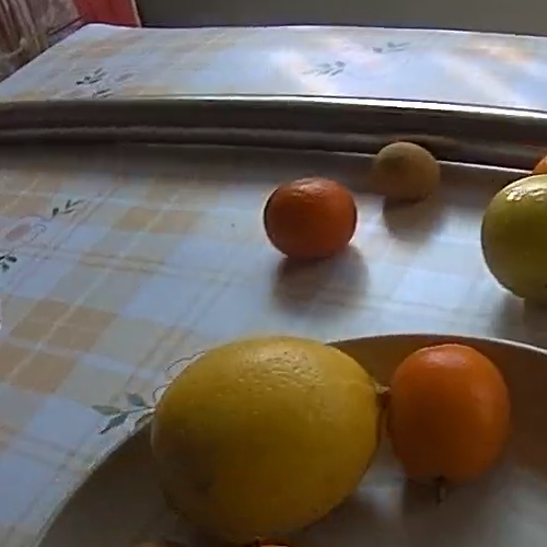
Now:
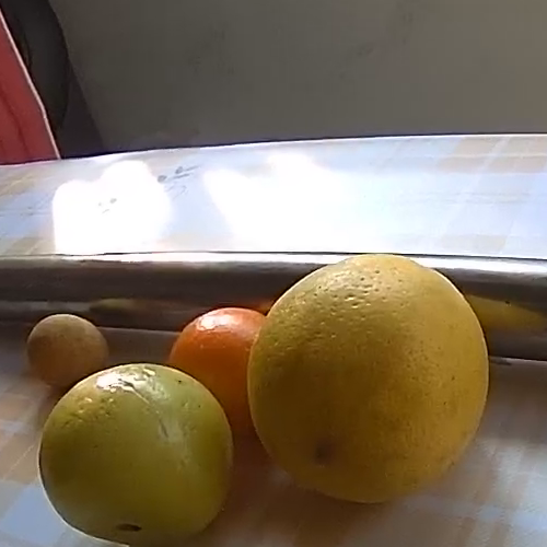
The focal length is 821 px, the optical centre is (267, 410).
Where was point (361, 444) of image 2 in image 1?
out of view
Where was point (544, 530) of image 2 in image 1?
out of view
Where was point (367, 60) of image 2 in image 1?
out of view
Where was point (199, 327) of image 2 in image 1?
out of view
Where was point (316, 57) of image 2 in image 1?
out of view
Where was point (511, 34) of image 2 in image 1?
out of view
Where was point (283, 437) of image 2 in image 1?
out of view
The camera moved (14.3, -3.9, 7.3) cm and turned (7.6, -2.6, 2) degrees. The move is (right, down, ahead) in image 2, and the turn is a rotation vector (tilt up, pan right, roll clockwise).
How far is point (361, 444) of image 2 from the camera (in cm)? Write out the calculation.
Match in image 1: out of view, so can't triangulate
Depth ≈ 17.3 cm
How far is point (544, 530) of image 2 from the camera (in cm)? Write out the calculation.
Match in image 1: out of view, so can't triangulate
Depth ≈ 17.8 cm
